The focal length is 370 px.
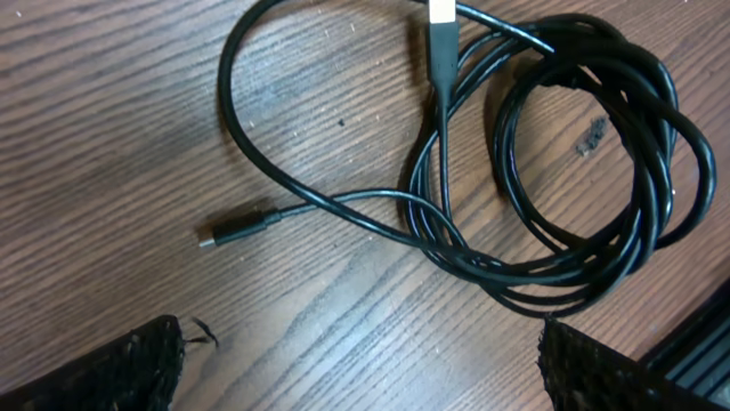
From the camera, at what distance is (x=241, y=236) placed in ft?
0.527

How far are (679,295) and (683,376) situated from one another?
0.059 meters

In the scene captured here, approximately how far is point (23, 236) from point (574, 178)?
0.281 m

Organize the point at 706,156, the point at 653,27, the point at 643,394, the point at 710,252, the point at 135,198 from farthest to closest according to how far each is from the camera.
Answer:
the point at 710,252 > the point at 653,27 > the point at 135,198 > the point at 706,156 > the point at 643,394

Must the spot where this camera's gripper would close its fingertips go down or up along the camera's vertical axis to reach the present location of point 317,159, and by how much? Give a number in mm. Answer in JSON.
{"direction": "up", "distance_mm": 56}

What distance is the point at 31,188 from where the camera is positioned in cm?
14.2

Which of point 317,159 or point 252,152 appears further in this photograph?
point 317,159

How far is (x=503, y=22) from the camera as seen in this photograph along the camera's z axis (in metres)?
0.168

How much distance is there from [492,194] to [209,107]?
0.506ft

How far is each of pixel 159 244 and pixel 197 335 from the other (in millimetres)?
46

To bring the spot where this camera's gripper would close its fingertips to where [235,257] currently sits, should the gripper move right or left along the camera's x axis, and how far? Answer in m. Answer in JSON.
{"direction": "left", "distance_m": 0.060}

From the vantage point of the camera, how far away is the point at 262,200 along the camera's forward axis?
171 millimetres

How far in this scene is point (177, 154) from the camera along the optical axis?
0.514 ft

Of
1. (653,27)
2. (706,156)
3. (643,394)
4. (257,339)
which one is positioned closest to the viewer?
(643,394)

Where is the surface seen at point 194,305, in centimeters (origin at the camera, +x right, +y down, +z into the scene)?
(-7.9, 4.5, 16.9)

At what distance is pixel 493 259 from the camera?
0.183 meters

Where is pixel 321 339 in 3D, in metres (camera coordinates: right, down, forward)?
(-0.023, 0.069, 0.193)

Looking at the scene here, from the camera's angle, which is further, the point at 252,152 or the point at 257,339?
the point at 257,339

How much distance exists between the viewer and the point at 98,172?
14.8 centimetres

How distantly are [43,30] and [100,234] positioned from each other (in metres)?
0.079

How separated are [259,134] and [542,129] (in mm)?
161

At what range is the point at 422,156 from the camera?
181mm

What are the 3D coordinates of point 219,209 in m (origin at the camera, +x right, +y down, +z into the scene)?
(-0.066, 0.002, 0.166)

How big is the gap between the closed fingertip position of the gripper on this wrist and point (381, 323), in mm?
113

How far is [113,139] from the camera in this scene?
148mm

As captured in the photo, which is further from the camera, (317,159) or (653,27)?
(653,27)

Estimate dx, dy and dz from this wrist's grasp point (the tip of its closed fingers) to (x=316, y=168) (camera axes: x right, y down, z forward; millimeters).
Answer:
(-23, -52, 82)
